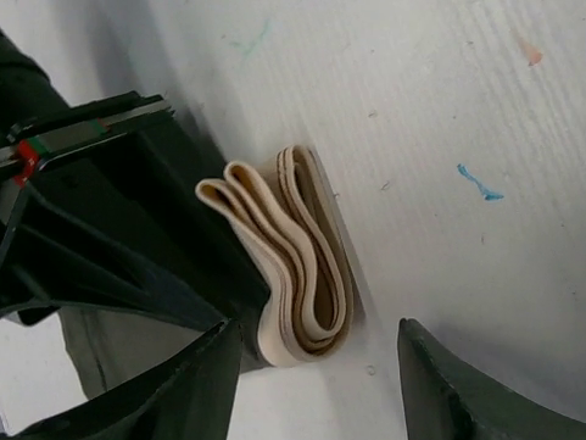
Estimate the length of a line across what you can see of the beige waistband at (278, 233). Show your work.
True span ~ 6.9 cm
Endpoints: (251, 166), (328, 354)
Apparent span = sqrt((328 - 251)**2 + (354 - 166)**2) = 203 px
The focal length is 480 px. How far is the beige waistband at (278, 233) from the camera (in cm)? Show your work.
Distance = focal length * true span / apparent span = 480 * 6.9 / 203 = 16.3 cm
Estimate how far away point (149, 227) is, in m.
0.163
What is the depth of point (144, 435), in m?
0.072
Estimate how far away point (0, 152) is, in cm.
15.1
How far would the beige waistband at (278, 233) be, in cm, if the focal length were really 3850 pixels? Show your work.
Distance = focal length * true span / apparent span = 3850 * 6.9 / 203 = 130.9 cm
